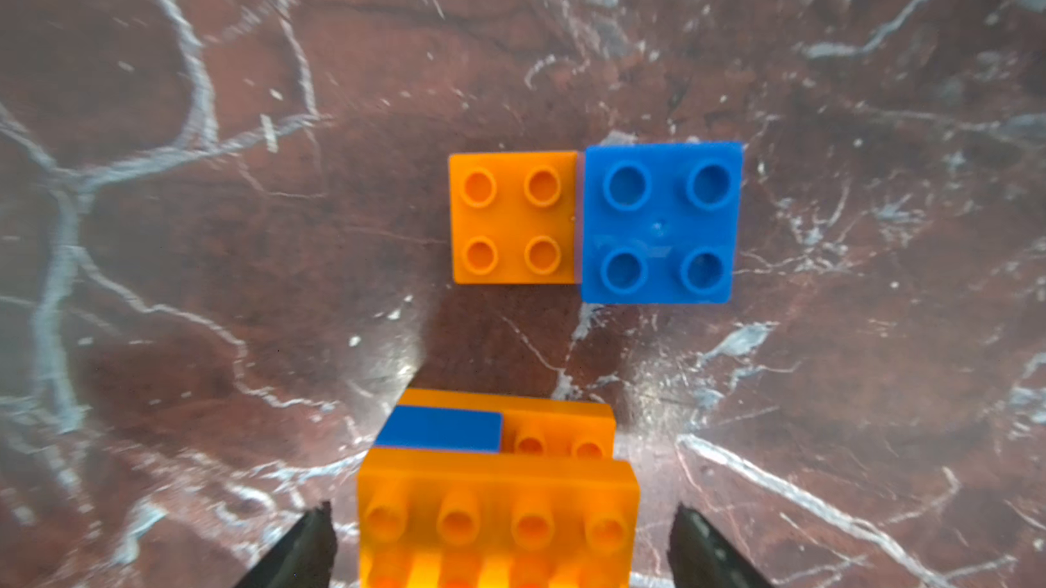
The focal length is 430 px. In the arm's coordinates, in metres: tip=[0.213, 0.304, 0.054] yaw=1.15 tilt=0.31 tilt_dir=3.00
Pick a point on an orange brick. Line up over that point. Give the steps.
Orange brick: at (511, 191)
Spot straight below the gripper: (501, 528)
Error right in the image ≈ -0.001 m
Error up in the image ≈ 0.070 m
Image right, in the arm's axes = (cos(yaw), sin(yaw)) = (cos(1.15), sin(1.15)) = (0.408, 0.913)
Image up, in the arm's axes = (-sin(yaw), cos(yaw)) = (-0.913, 0.408)
Move = error right × image right + error up × image up = -0.001 × (0.408, 0.913) + 0.070 × (-0.913, 0.408) = (-0.064, 0.028) m
Goal = tip + move = (0.213, 0.304) + (-0.064, 0.028) = (0.149, 0.332) m
Length of the move = √((-0.064)² + 0.028²) = 0.070 m
Lined up before the move (within 0.02 m)? 0.070 ≥ 0.02, so no
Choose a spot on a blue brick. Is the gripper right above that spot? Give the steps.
Blue brick: at (656, 193)
Spot straight below the gripper: (501, 528)
Error right in the image ≈ 0.032 m
Error up in the image ≈ 0.069 m
Image right, in the arm's axes = (cos(yaw), sin(yaw)) = (cos(1.15), sin(1.15)) = (0.408, 0.913)
Image up, in the arm's axes = (-sin(yaw), cos(yaw)) = (-0.913, 0.408)
Move = error right × image right + error up × image up = 0.032 × (0.408, 0.913) + 0.069 × (-0.913, 0.408) = (-0.050, 0.057) m
Goal = tip + move = (0.213, 0.304) + (-0.050, 0.057) = (0.163, 0.361) m
Length of the move = √((-0.050)² + 0.057²) = 0.076 m
Lined up (within 0.02 m)? 0.076 ≥ 0.02, so no
